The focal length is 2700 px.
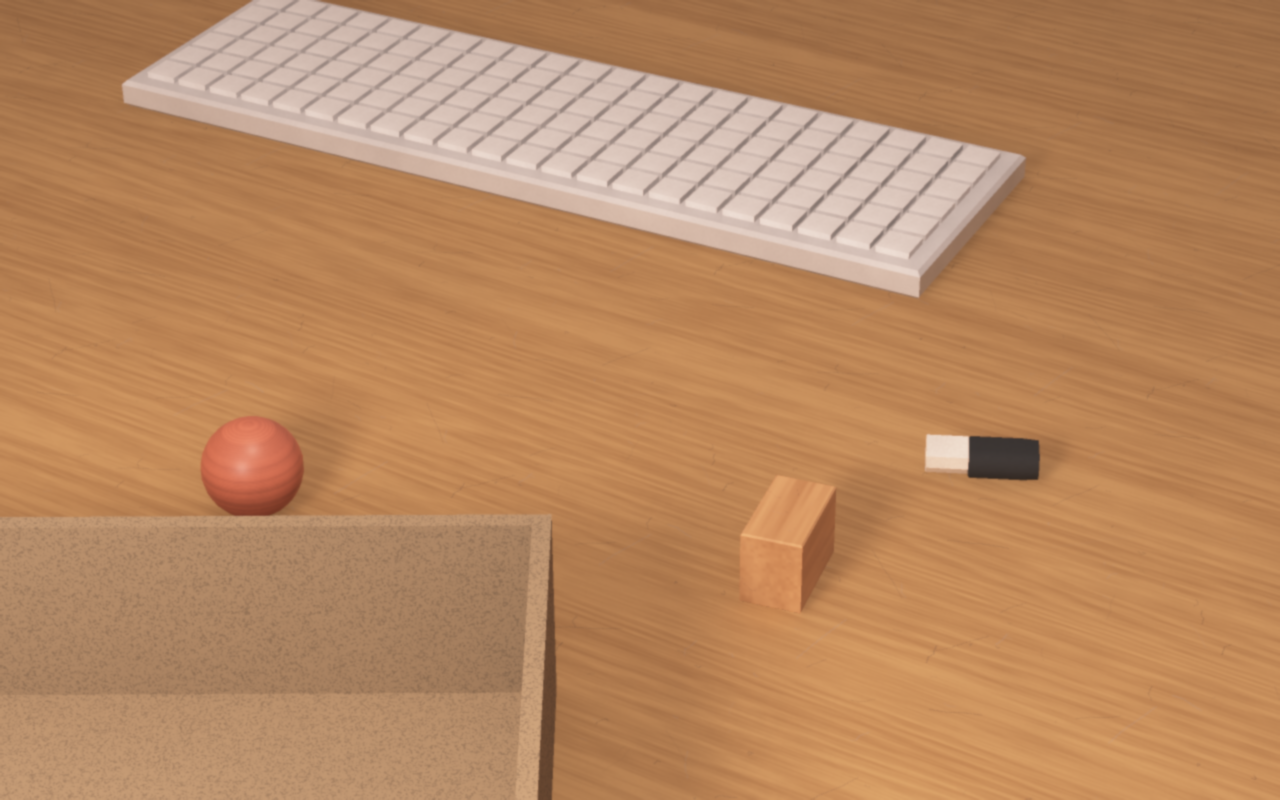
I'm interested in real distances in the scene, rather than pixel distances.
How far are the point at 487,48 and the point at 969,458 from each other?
0.43 m

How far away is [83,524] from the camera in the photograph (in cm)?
92.2

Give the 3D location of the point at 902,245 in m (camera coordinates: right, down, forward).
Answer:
(0.117, -0.069, 1.204)

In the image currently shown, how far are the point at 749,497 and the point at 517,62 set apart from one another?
384 mm

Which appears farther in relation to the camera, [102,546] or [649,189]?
[649,189]

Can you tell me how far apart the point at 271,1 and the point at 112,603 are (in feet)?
1.88

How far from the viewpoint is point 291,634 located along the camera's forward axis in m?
0.94

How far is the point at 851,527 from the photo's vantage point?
104.8 centimetres

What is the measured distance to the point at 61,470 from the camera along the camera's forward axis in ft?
3.56

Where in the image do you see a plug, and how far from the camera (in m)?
(983, 456), 1.069 m

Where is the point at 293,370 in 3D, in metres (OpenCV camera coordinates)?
(-0.147, -0.013, 1.150)

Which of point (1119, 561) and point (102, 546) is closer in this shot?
point (102, 546)

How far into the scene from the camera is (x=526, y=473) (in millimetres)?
1082

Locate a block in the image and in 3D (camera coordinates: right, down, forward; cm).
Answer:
[787, 544], at (5.4, 5.3, 98.6)

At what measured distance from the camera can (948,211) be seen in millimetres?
1233

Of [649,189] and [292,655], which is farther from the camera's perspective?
[649,189]

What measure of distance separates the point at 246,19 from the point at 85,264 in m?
0.24

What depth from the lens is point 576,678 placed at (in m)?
0.97

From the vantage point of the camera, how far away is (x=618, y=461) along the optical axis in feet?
3.57
